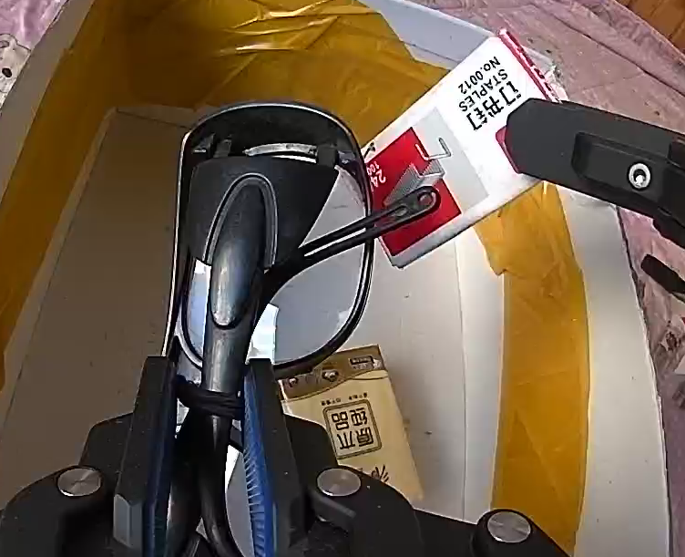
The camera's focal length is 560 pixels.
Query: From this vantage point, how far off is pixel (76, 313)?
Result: Approx. 23.0 cm.
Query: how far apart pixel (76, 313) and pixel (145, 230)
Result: Approx. 5.6 cm.
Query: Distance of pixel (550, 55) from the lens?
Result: Approx. 53.5 cm.
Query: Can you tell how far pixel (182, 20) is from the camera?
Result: Approx. 24.0 cm.
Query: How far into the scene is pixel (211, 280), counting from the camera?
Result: Approx. 11.2 cm.
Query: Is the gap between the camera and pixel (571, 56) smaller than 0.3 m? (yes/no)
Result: No.
